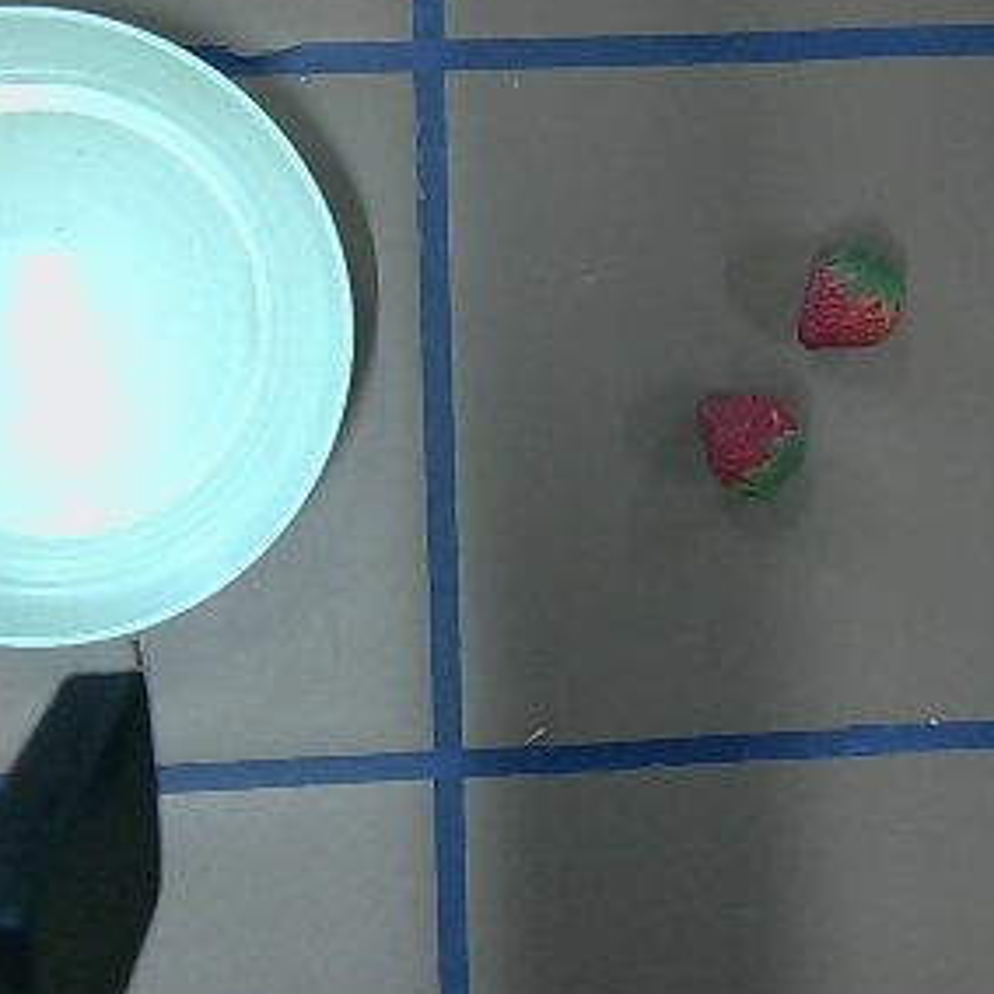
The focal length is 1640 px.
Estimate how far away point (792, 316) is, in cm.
53.9
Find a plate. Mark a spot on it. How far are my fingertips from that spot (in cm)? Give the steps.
Where the fingertips would meet: pixel (642, 703), depth: about 15.9 cm
Plate: pixel (26, 295), depth: about 51.5 cm
Ahead = object depth - fingertip depth = 51.5 - 15.9 = 35.6 cm
Right of the fingertips: about -16.8 cm
Down from the fingertips: about -4.2 cm
Distance = sqrt(ahead^2 + right^2 + down^2) = sqrt(35.6^2 + (-16.8)^2 + (-4.2)^2) = 39.6 cm
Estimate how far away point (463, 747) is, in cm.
54.9
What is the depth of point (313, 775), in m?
0.547
